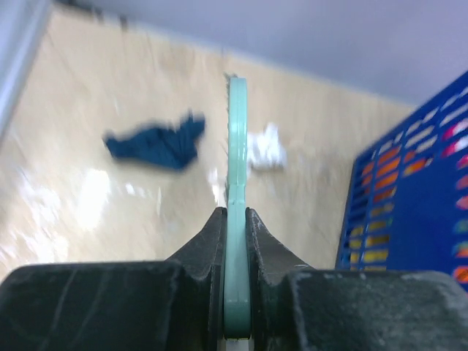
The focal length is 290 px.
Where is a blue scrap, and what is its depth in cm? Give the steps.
Pixel: (163, 146)
Edge pixels: (152, 124), (164, 166)
Size in pixels = √((164 − 152)² + (166 − 124)²) = 44 px
Physical size ≈ 4.7 cm
Distance from the camera = focal length × physical size ÷ size in pixels = 290 × 4.7 ÷ 44 = 31.0 cm
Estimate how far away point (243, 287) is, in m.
0.095
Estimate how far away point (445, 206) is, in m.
0.206
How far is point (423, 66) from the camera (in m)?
0.401
